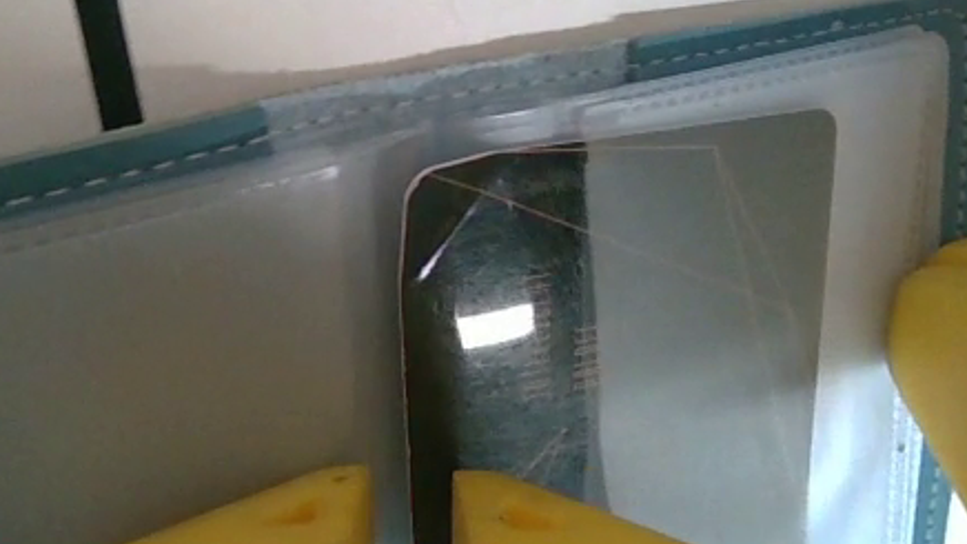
I need to move sideways to line up with the teal cover at <803, 36>, and the move is 5 centimetres to the right.
Measured in the wrist cam image, the teal cover at <803, 36>'s vertical distance from the end effector's aim line is 4 centimetres up.
The Euclidean distance from the gripper fingertips to the black credit card at <582, 323> is 3 centimetres.
